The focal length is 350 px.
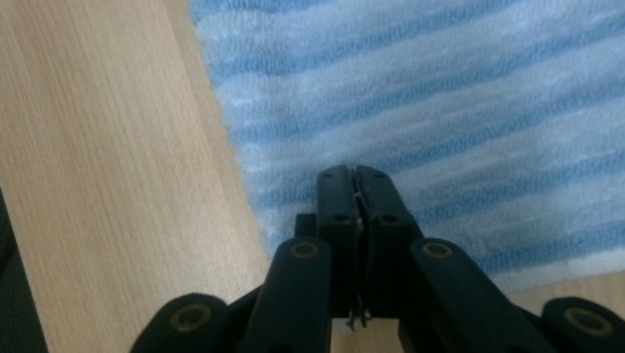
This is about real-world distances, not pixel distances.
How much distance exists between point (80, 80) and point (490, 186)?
0.15 m

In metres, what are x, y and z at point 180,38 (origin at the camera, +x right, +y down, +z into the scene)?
(-0.048, -0.050, 0.126)

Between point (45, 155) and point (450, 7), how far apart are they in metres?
0.15

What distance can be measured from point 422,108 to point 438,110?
0.059ft

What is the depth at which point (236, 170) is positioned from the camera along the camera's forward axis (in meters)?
0.12

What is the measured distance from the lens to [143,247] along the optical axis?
0.406 feet

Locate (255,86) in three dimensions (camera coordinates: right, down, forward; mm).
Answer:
(-20, -31, 122)

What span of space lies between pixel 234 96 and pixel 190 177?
0.03 meters

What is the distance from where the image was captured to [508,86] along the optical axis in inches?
4.86

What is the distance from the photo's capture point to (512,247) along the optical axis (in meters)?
0.12

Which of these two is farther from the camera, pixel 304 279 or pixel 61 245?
pixel 61 245

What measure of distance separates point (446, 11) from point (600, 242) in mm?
100

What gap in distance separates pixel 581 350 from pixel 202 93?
0.12 metres

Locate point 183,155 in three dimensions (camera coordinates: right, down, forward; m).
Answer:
(-0.046, -0.008, 0.125)

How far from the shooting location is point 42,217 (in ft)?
0.41

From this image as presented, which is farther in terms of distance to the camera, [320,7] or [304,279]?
[320,7]

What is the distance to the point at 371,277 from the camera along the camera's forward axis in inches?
3.10

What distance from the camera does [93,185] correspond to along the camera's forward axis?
12.4 cm

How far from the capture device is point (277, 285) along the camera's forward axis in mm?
61

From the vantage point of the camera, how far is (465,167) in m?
0.12

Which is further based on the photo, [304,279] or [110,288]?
[110,288]
